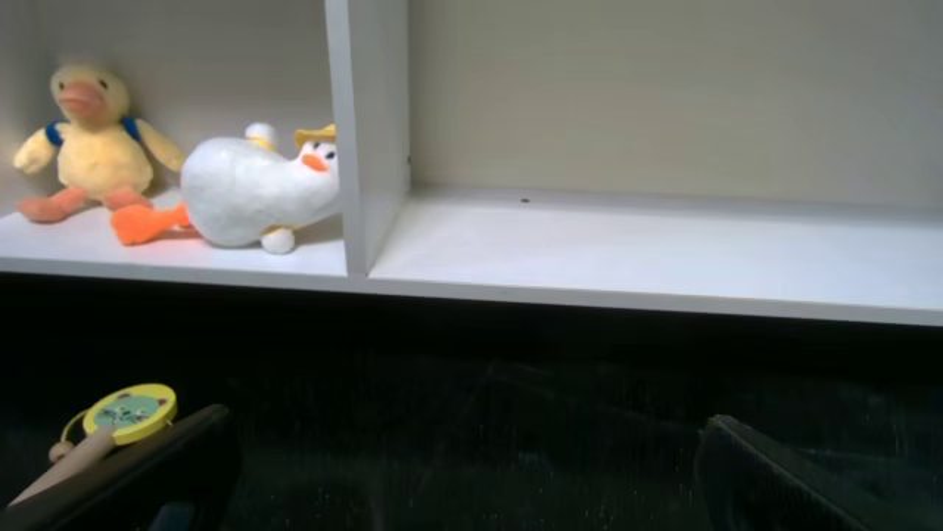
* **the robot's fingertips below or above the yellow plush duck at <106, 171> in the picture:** below
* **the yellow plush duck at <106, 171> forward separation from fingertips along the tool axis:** 29 centimeters
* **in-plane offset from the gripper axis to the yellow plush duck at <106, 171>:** 29 centimeters left and 4 centimeters down
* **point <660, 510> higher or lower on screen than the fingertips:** lower
